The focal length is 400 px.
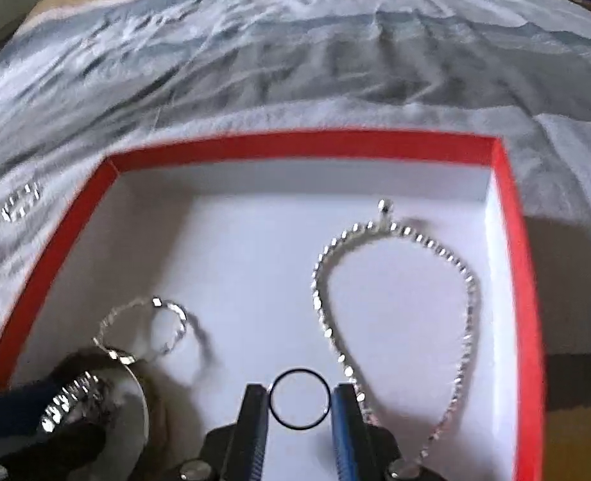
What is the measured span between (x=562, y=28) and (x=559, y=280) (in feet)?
1.56

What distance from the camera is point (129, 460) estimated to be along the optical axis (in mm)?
126

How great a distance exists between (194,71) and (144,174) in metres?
0.20

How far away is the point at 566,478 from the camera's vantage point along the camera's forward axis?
9.4cm

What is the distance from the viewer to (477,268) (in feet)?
0.52

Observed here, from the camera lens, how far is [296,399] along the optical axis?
0.448 ft

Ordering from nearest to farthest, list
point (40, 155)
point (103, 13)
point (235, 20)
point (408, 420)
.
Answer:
point (408, 420) → point (40, 155) → point (235, 20) → point (103, 13)

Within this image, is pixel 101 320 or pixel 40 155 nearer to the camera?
pixel 101 320

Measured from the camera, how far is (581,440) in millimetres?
101

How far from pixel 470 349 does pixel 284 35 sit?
38.7 centimetres

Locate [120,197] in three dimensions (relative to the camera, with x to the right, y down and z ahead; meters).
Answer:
(-0.101, -0.027, 0.213)

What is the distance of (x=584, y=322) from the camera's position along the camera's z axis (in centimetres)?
13.1

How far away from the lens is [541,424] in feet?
0.26

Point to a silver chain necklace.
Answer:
(396,309)

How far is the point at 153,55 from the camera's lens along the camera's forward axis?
0.45 m

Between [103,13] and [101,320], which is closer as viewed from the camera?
[101,320]

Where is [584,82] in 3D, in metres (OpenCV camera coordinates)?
(0.262, -0.157, 0.271)

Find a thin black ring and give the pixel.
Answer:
(299, 398)

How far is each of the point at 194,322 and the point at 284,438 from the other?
2.54 inches
